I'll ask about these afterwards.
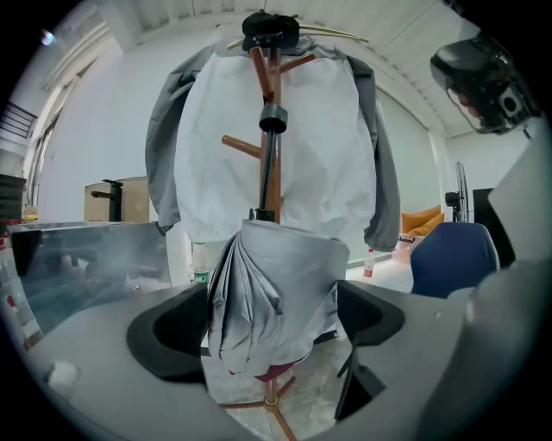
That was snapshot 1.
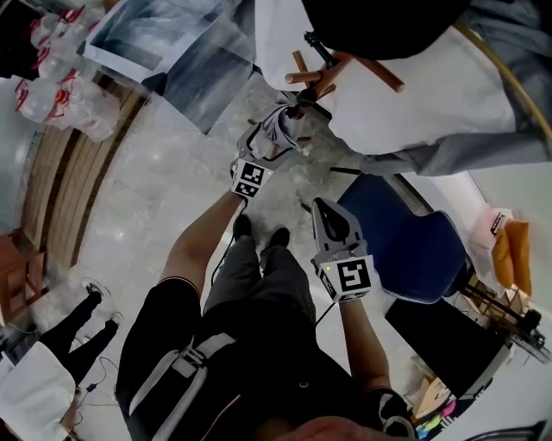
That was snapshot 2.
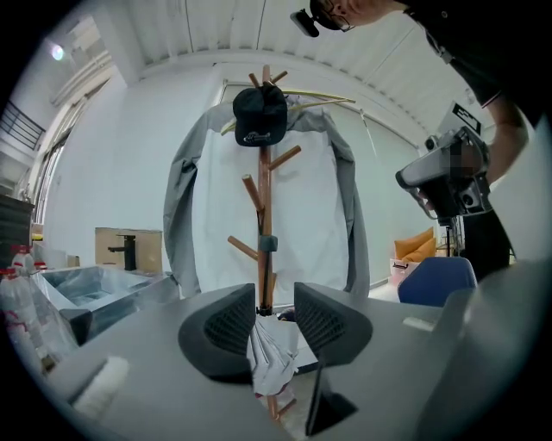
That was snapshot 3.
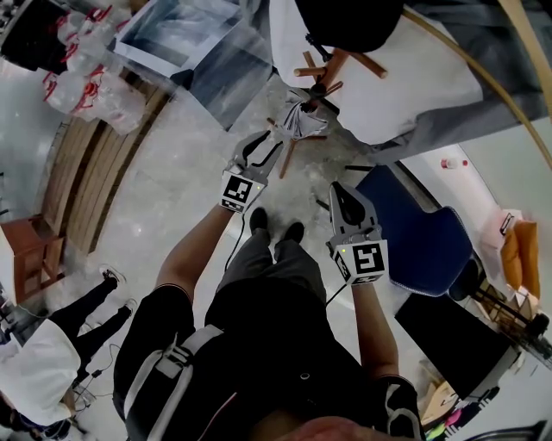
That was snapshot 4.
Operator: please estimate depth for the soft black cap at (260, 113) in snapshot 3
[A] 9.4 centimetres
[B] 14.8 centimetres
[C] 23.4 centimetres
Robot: [C]
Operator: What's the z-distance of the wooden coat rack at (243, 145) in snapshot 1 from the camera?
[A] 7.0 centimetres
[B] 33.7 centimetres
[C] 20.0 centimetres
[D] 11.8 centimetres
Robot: [C]
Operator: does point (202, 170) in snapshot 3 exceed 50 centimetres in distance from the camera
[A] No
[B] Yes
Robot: [A]
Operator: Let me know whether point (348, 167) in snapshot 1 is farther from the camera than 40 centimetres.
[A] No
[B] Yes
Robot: [A]
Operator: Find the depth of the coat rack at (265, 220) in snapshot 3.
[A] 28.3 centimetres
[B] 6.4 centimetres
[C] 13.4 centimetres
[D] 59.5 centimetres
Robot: [A]
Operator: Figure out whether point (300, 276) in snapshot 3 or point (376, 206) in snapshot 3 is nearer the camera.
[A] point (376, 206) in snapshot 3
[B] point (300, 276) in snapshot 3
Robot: [B]
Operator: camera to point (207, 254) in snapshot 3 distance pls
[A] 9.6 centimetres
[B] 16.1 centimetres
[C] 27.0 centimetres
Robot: [C]
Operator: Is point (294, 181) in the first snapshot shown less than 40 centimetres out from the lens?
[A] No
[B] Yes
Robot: [B]
